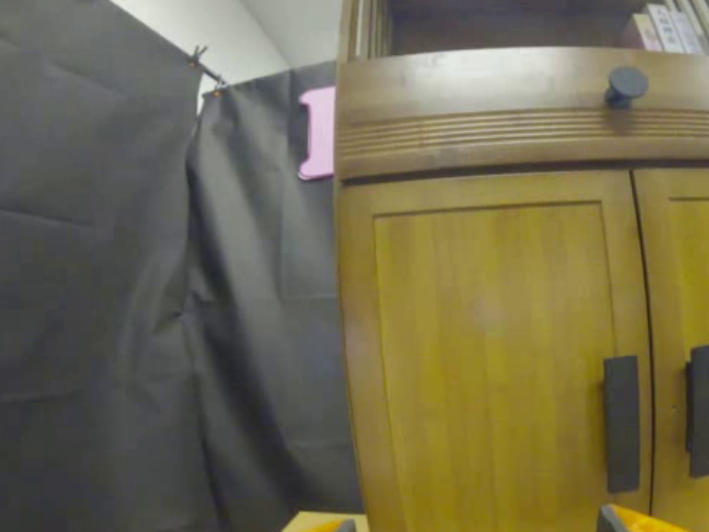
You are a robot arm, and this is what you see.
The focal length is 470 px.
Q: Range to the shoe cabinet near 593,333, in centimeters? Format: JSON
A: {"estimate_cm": 30.5}
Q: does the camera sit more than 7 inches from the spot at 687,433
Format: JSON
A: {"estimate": true}
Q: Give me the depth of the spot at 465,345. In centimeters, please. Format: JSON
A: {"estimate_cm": 32.5}
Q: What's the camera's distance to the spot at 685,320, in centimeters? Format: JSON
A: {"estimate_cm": 28.7}
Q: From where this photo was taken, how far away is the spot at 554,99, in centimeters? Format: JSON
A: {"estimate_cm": 33.6}
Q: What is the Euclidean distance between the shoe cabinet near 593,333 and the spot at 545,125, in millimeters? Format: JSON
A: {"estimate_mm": 191}
